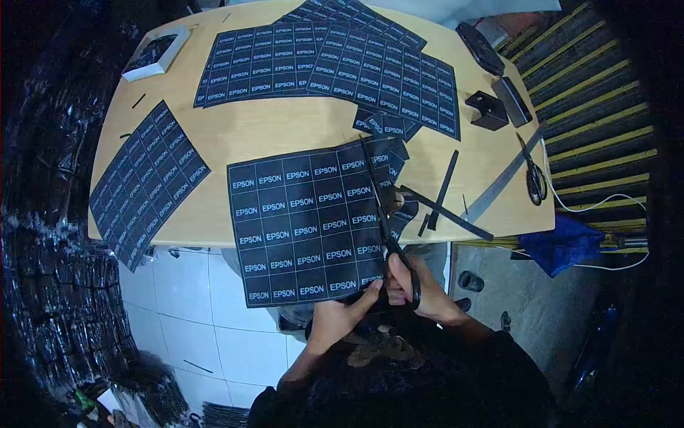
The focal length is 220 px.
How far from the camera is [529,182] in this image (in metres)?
0.362

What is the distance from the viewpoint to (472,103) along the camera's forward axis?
0.346 m

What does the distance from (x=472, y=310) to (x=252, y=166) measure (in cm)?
154.9

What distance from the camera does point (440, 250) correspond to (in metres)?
0.658

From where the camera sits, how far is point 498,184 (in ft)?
1.141

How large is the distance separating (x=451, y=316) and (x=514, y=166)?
1.261ft

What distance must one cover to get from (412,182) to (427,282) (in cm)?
15.7

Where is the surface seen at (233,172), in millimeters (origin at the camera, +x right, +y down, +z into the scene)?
(-140, -63, 297)

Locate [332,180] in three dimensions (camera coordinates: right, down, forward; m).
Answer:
(0.004, -0.050, 0.307)

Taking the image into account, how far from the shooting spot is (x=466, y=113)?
0.349 m

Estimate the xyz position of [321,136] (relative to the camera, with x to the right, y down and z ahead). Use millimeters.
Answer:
(-11, -118, 312)

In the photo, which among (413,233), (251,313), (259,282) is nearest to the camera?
(259,282)

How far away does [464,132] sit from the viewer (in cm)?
34.8

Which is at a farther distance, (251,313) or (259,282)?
(251,313)

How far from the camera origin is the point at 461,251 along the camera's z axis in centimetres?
117.1

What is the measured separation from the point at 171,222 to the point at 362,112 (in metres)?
1.071

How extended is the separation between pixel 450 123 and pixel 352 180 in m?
0.238

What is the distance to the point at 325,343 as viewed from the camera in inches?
10.26

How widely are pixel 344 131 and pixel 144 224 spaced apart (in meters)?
0.369

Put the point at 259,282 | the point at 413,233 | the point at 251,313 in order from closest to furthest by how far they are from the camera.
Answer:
the point at 259,282
the point at 413,233
the point at 251,313

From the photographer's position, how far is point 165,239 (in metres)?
0.916

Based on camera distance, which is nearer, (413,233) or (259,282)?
(259,282)
